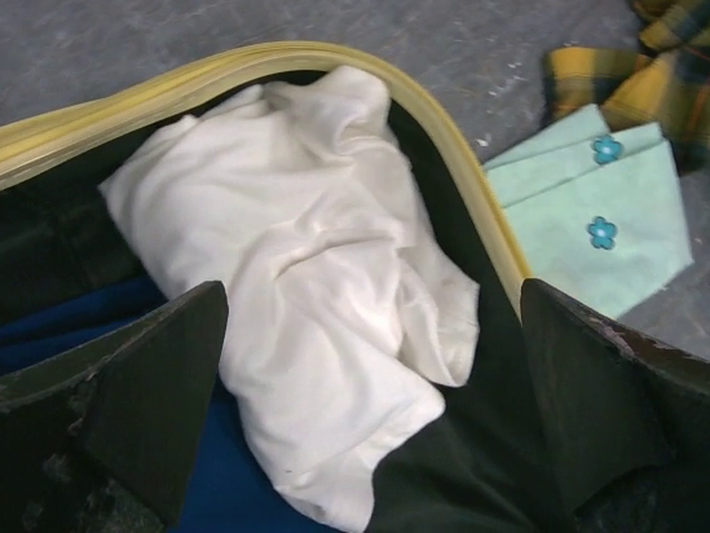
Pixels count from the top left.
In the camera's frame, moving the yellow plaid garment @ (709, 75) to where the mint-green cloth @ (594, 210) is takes 10.2 cm left, 11.1 cm down and 1.4 cm back.
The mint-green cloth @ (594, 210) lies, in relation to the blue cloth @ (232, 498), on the right side of it in the image.
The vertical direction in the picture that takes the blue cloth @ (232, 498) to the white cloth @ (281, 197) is up.
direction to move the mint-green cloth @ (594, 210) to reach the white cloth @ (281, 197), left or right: left
